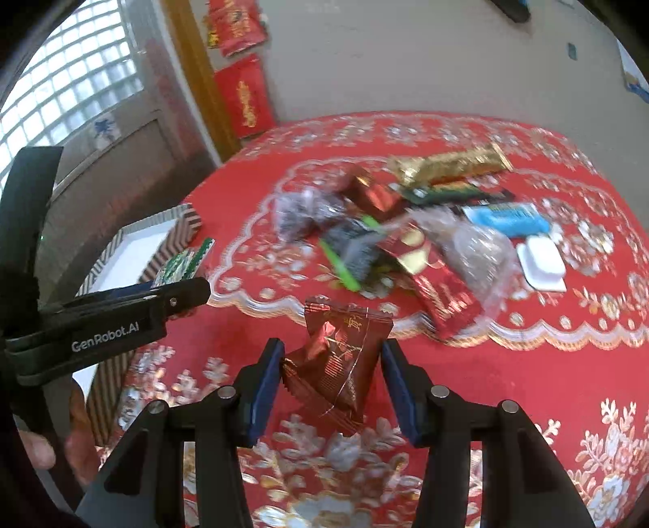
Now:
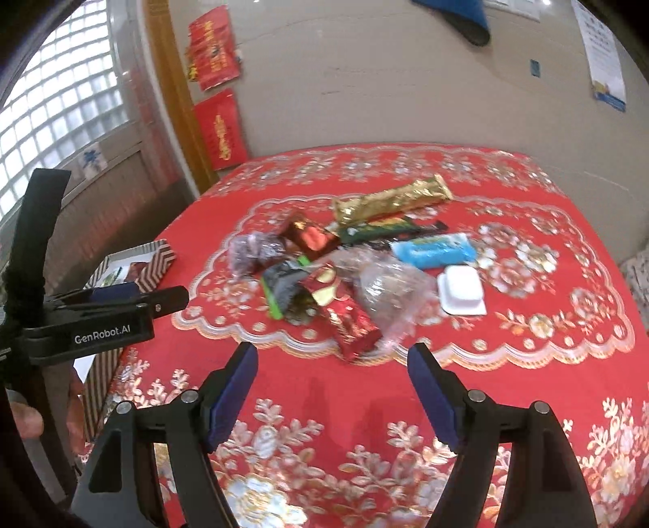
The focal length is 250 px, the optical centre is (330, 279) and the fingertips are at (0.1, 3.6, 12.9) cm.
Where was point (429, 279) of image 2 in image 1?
[512, 249]
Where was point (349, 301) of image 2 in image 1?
[444, 269]
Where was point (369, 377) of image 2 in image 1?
[467, 361]
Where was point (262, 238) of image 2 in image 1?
[317, 196]
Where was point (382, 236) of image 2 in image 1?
[452, 200]
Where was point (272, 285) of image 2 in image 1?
[341, 248]
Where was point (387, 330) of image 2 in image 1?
[484, 304]
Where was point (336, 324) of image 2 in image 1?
[431, 296]
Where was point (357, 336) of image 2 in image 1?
[454, 310]
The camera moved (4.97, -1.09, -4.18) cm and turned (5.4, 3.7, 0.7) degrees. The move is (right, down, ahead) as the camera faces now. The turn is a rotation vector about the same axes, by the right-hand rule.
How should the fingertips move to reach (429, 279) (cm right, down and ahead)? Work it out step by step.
Match in image 1: (512, 249)
Lens distortion: too large to triangulate
Depth by eye ≈ 21.9 cm
Right of the camera ≈ 9.2 cm
Down from the camera ≈ 0.0 cm
From the fingertips = (right, down, depth) − fingertips = (9.2, 0.0, 21.9) − (0.1, 3.6, 12.9) = (9.1, -3.6, 9.0) cm
Between the fingers? no
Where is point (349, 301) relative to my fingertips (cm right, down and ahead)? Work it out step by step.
Match in image 1: (444, 269)
Lens distortion: too large to triangulate
Depth by eye ≈ 19.8 cm
Right of the camera = (x − centre x) × depth ÷ focal length = (349 − 330) × 19.8 ÷ 250 = 1.5 cm
Down from the camera = (y − centre y) × depth ÷ focal length = (301 − 279) × 19.8 ÷ 250 = 1.7 cm
From the fingertips = (right, down, depth) − fingertips = (1.5, 1.7, 19.8) − (0.1, 3.6, 12.9) = (1.4, -1.9, 6.9) cm
Between the fingers? no
